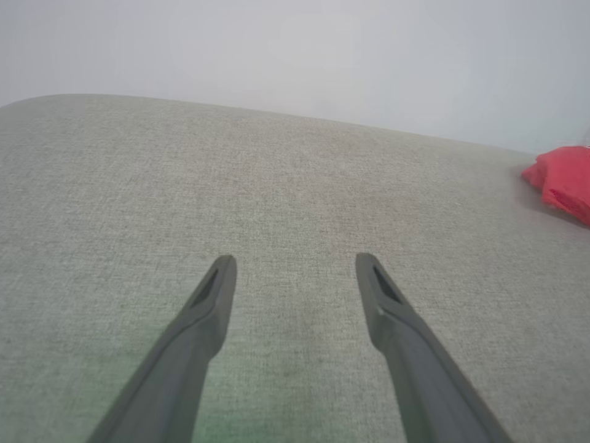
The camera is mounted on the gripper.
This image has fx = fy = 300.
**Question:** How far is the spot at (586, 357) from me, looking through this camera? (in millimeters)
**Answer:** 158 millimeters.

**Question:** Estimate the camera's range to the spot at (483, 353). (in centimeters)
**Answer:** 15.4 centimeters.

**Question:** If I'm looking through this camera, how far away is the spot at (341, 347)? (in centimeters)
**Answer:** 14.9 centimeters.

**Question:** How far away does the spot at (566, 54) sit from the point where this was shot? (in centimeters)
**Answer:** 52.8 centimeters.

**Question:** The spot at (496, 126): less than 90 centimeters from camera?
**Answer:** Yep.

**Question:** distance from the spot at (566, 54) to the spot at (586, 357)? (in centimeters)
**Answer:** 64.6 centimeters.

